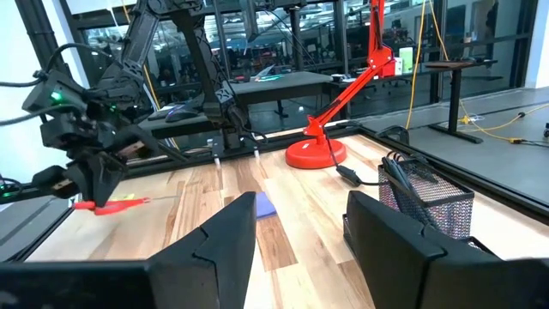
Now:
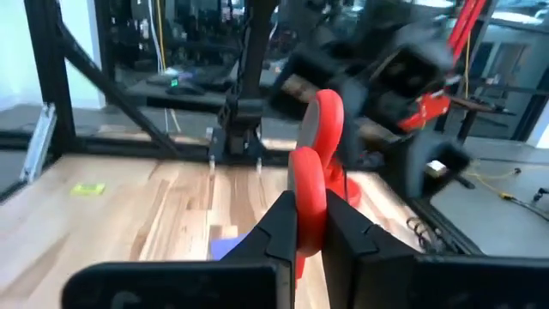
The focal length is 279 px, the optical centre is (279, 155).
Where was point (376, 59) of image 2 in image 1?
moved
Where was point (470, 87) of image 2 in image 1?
[449, 50]
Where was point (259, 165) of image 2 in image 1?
[256, 151]
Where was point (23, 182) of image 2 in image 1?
[70, 208]
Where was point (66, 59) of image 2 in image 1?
hidden
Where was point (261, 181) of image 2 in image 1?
[260, 162]
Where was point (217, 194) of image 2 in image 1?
[225, 179]
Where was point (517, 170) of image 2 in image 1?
[521, 114]
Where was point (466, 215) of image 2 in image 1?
[480, 168]
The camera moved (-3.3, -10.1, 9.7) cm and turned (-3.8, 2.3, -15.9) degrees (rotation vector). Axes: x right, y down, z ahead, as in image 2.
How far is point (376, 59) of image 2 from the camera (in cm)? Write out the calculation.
Match in image 1: it moved, so can't triangulate
Depth ≈ 23.8 cm
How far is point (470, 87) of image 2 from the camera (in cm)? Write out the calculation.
Match in image 1: (449, 50)
Lens distortion: small
Without the rotation = (449, 50) rotated by (3.8, -2.3, 15.9) degrees = (462, 81)
Shift in x = 462 - 470 = -8 px, too small to triangulate
Depth ≈ 428.2 cm
